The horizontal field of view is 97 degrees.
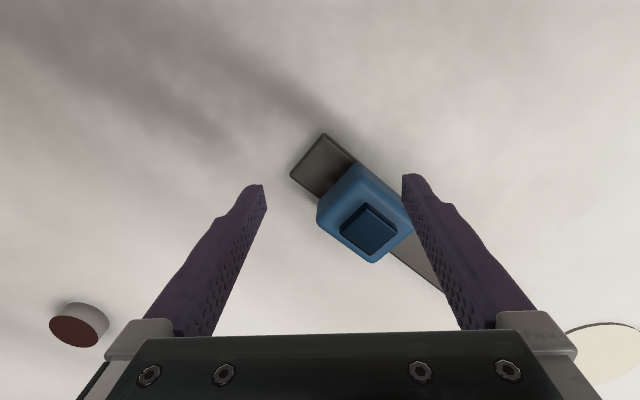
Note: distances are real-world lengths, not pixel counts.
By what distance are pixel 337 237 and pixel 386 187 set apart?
0.169ft

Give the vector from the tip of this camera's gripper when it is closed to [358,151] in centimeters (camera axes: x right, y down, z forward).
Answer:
(2.3, -3.4, 5.5)

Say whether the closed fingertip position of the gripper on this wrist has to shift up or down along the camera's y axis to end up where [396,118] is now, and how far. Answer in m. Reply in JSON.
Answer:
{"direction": "up", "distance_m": 0.056}

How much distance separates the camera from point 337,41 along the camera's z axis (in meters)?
0.190

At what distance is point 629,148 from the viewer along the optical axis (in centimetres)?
21.3

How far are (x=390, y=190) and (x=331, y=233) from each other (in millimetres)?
54

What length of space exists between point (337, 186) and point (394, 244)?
59mm

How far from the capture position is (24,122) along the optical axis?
0.736ft

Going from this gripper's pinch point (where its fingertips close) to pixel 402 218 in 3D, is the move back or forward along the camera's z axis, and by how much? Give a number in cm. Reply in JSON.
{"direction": "forward", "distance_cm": 2.7}

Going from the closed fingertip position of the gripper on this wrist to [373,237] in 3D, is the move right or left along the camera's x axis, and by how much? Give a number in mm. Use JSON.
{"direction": "right", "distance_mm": 29}

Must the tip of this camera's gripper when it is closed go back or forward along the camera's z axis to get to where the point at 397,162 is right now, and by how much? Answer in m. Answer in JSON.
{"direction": "forward", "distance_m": 0.058}

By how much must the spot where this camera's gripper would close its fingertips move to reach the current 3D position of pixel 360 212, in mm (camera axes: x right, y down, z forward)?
(19, 13, 17)

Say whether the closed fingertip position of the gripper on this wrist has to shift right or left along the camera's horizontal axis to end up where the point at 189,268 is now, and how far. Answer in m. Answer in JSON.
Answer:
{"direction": "left", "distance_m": 0.054}

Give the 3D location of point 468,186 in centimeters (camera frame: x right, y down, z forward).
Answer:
(12.2, -1.1, 23.3)

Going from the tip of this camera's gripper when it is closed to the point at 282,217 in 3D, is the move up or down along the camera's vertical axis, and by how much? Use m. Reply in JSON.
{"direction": "down", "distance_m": 0.020}

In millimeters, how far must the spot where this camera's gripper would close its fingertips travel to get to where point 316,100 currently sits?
79

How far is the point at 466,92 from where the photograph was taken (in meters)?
0.201

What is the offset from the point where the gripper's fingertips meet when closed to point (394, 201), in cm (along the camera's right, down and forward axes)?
(4.4, 0.6, 2.6)

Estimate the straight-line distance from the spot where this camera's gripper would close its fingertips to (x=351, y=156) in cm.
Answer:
5.9

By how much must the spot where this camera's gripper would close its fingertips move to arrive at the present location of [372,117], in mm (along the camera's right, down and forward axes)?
(32, -57, 43)
